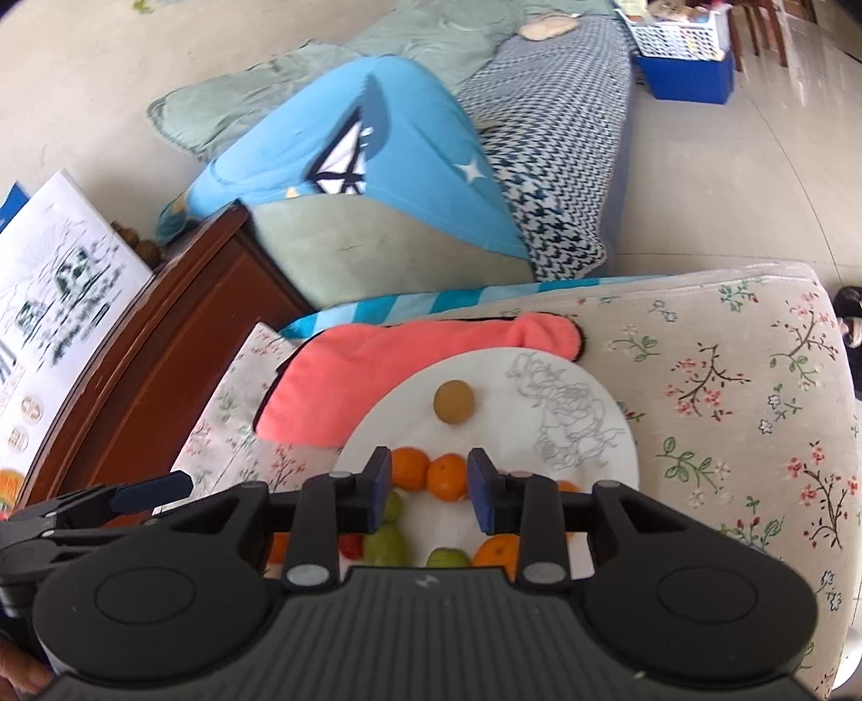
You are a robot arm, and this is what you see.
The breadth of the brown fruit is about 3.0 centimetres.
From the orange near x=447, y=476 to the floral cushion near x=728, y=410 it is 17.5 centimetres.
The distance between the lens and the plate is 22.5 centimetres.
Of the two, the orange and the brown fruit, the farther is the brown fruit.
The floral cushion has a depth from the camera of 18.7 centimetres.
